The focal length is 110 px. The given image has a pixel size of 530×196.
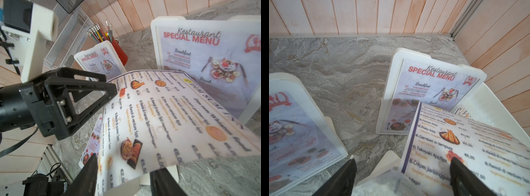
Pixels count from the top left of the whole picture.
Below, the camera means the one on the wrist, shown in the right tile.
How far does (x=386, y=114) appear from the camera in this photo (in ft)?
0.765

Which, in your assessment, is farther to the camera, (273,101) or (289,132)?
(289,132)

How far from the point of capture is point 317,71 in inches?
12.51

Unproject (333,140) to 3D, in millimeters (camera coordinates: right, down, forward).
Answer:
(-106, 63, 178)

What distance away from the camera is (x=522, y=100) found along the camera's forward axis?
46.5 cm

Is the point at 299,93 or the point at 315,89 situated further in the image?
the point at 315,89

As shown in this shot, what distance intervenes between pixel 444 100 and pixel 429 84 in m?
0.058

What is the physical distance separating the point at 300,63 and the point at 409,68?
330 millimetres

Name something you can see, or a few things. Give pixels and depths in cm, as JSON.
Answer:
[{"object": "Dim Sum Inn menu", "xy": [469, 144], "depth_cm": 12.8}]

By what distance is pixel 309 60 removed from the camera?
0.324 metres

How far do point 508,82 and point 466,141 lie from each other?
568 millimetres

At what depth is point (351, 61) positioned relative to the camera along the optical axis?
362 mm

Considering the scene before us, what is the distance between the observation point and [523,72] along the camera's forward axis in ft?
1.461

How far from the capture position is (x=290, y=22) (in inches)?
13.06

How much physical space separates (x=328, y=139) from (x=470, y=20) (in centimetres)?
75.0

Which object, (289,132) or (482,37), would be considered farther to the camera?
(482,37)

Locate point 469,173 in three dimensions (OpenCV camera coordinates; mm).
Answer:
(47, 47, 71)

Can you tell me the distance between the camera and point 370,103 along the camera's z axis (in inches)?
12.68
